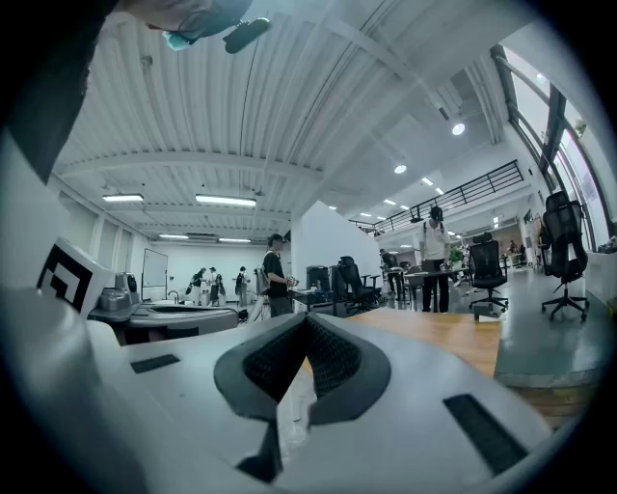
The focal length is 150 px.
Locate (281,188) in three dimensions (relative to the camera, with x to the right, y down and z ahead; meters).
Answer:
(-0.567, -1.158, 2.919)

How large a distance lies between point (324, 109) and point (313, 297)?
241.5 cm

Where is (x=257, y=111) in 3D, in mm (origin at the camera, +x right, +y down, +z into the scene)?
(-578, -1527, 1284)

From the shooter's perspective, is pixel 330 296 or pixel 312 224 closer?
pixel 330 296

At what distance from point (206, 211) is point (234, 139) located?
240.2 centimetres

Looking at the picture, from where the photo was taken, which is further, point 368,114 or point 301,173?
point 301,173

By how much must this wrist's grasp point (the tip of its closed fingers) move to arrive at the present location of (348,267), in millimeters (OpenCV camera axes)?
(703, 359, 2327)

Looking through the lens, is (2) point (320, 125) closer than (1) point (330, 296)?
Yes

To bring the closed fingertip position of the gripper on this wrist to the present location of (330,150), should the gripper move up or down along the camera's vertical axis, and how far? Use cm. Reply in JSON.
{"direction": "up", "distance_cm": 147.9}

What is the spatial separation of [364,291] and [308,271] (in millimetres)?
1560

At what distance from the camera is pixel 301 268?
3615mm

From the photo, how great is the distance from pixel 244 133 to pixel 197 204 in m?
2.514

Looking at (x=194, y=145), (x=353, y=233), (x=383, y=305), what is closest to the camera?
(x=194, y=145)

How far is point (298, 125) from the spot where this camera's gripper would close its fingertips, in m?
2.125

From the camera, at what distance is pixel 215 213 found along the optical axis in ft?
11.070

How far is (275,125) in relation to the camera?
1.386m

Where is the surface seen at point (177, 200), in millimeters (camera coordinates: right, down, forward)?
(-3155, -1057, 2754)

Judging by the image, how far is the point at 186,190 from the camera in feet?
8.174

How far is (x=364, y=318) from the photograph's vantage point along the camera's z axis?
101.6 cm

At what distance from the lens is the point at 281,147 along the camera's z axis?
1.871m

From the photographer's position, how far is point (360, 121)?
1445 millimetres

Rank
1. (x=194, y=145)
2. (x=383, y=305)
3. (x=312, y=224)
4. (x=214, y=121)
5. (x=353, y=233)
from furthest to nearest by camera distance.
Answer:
(x=353, y=233) → (x=312, y=224) → (x=383, y=305) → (x=194, y=145) → (x=214, y=121)

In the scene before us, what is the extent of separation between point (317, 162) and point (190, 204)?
10.705ft

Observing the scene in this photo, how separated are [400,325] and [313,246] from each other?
325.9cm

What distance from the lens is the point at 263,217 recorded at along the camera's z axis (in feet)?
12.790

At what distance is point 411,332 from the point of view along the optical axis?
0.639 meters

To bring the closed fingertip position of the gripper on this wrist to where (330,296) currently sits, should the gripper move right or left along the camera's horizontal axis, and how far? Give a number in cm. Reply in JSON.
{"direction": "right", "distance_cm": 33.9}
